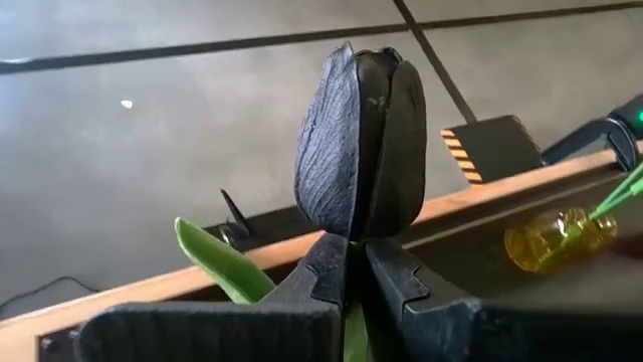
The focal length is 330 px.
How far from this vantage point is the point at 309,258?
0.08 m

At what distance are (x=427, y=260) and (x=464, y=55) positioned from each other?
6.324 ft

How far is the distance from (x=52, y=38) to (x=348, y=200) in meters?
2.01

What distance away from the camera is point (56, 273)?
108.9cm

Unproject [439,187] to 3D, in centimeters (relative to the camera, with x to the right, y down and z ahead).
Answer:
(54.3, 1.6, 152.4)

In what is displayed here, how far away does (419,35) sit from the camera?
1.97 metres

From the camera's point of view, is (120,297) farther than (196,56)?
No

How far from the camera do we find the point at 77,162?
126.5 centimetres

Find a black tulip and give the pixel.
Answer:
(362, 141)

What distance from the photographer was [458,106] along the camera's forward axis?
5.796 feet

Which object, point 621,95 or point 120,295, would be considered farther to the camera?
point 621,95

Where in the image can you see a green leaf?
(216, 263)

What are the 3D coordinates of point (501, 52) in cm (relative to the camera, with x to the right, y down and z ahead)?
(112.3, -82.7, 203.2)

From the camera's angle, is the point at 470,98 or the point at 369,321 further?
the point at 470,98

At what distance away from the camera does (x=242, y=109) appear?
1502 mm

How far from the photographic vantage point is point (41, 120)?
1.32m

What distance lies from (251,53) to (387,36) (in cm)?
81.2

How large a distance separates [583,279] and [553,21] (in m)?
2.60

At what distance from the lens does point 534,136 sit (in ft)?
5.77
